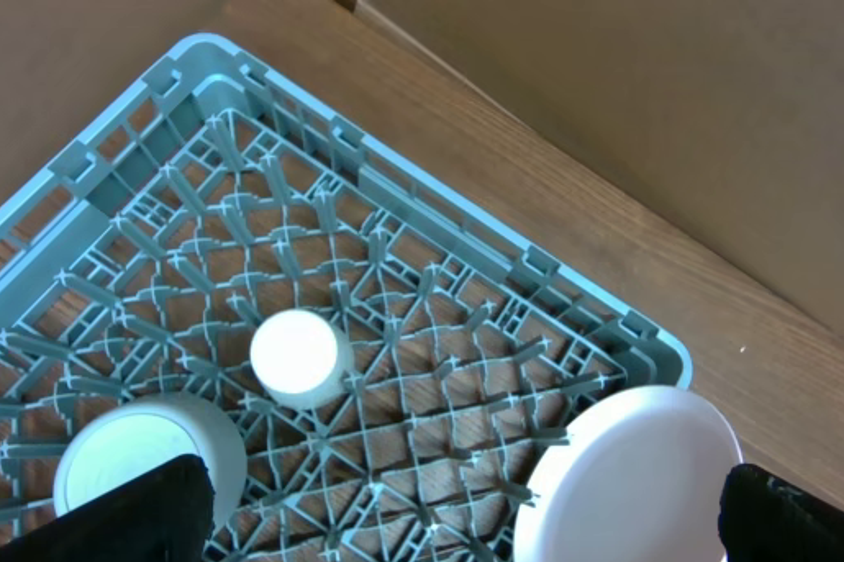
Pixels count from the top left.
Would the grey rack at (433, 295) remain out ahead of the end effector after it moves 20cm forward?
Yes
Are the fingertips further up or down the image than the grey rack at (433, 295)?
Down
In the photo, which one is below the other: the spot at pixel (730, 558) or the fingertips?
The spot at pixel (730, 558)
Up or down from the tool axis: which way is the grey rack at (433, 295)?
Down
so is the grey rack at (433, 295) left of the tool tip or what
Yes
